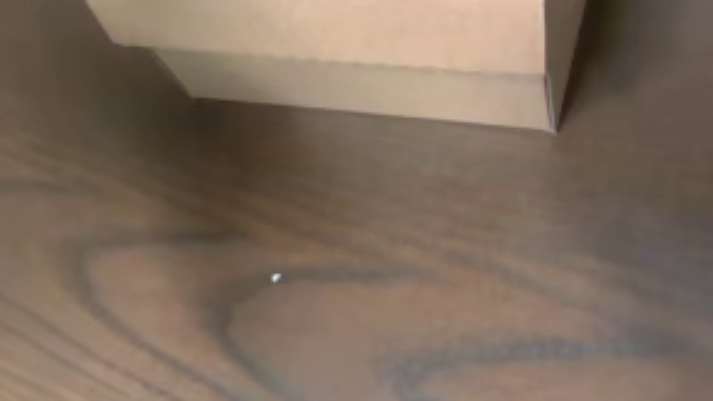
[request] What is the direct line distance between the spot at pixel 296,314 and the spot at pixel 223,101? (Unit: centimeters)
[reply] 13.0 centimeters
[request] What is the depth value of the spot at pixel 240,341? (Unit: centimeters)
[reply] 37.2 centimeters
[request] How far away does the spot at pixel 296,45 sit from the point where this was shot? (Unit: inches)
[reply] 13.0 inches
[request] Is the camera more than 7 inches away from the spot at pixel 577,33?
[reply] Yep
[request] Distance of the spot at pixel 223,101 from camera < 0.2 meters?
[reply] Nope
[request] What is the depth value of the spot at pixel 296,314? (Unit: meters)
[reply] 0.370 meters
